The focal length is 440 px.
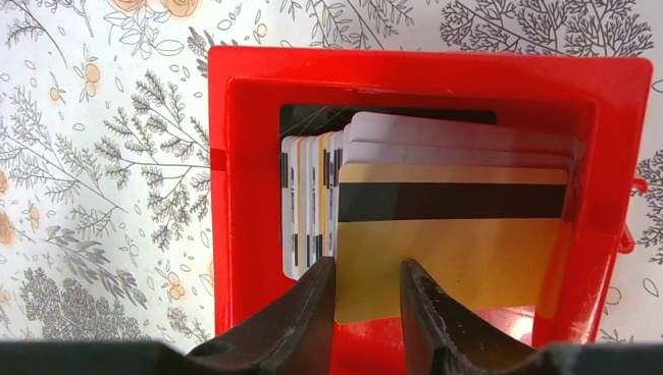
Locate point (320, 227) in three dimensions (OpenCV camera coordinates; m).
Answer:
(-0.003, 0.014, 0.147)

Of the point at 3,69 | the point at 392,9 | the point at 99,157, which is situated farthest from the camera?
the point at 3,69

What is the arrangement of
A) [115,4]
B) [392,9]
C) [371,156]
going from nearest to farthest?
[371,156] → [392,9] → [115,4]

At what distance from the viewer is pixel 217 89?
0.147 meters

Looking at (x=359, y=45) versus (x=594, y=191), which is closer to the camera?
(x=594, y=191)

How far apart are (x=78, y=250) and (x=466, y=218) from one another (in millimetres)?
299

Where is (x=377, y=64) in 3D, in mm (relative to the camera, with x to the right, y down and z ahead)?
(13, -34, 124)

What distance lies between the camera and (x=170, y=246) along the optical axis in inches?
11.07

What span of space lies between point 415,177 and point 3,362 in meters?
0.110

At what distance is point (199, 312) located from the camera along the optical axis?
0.280 m

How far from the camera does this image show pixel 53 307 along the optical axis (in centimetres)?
35.9

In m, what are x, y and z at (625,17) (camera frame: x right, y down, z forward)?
(0.104, -0.060, 0.148)

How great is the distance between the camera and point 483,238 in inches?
5.37

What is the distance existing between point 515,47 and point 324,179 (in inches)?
3.67

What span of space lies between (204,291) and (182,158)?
3.21 inches

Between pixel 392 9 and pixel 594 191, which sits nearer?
pixel 594 191

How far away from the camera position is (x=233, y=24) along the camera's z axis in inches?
9.08

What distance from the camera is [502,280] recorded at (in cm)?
14.0

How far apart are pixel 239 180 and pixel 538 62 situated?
98mm

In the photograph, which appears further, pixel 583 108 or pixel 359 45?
pixel 359 45

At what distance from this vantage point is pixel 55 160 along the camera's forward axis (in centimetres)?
32.3

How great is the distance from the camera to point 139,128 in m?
0.276

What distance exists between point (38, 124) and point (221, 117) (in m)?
0.245
